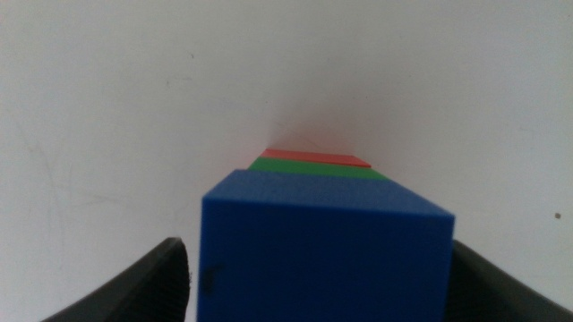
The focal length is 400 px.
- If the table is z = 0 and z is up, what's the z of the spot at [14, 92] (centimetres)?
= 0
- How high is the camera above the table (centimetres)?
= 22
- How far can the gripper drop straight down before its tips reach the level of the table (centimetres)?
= 10
